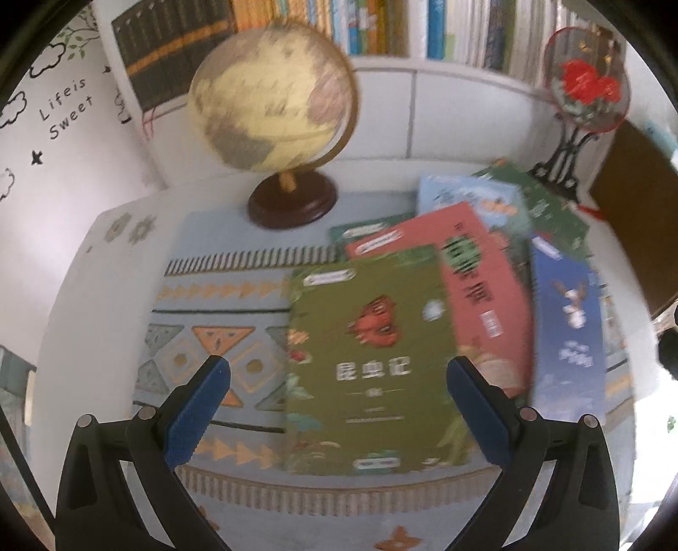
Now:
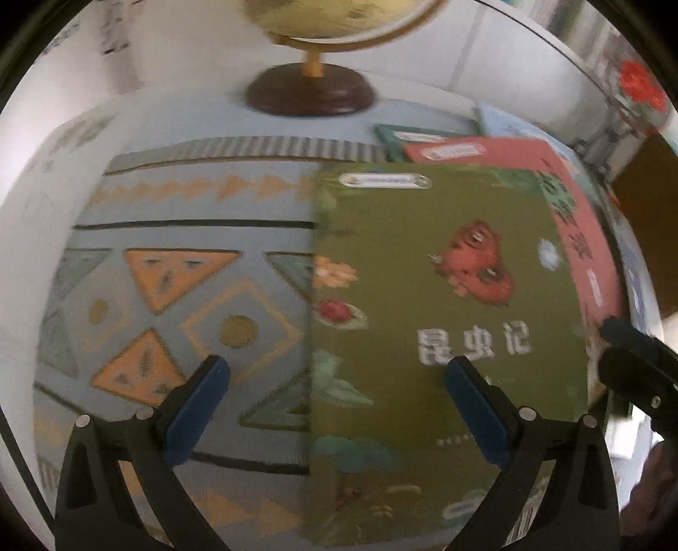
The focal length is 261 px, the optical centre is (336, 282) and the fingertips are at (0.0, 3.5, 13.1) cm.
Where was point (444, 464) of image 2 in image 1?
[351, 433]
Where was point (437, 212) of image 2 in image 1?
[355, 295]
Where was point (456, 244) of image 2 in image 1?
[364, 314]
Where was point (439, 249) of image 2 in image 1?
[354, 317]
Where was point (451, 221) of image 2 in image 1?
[363, 299]
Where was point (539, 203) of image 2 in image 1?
[435, 270]
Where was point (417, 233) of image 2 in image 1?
[342, 310]
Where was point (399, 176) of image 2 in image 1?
[336, 273]
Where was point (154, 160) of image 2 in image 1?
[198, 268]
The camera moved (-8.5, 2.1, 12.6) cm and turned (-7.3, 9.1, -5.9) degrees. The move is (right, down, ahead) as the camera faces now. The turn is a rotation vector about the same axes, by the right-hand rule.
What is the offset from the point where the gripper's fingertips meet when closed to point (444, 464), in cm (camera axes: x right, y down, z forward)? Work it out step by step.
Same point in image 1: (351, 433)
Lens distortion: too large to triangulate
Depth ~ 9.5 cm
Right of the camera ~ 5.2 cm
Down from the camera ~ 8.8 cm
From the fingertips = (right, down, depth) - fingertips = (5.2, 8.8, 9.5) - (0.0, 3.5, 13.1) = (5.2, 5.3, -3.6) cm
Is that point where the fingertips would close? no
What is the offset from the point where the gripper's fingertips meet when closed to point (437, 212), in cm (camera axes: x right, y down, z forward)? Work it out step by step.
Same point in image 1: (355, 295)
Lens distortion: too large to triangulate
Depth ~ 14.6 cm
Right of the camera ~ 6.1 cm
Down from the camera ~ -4.2 cm
From the fingertips = (right, down, depth) - fingertips = (6.1, -4.2, 14.6) - (0.0, 3.5, 13.1) = (6.1, -7.7, 1.5) cm
Is that point where the fingertips would close? no
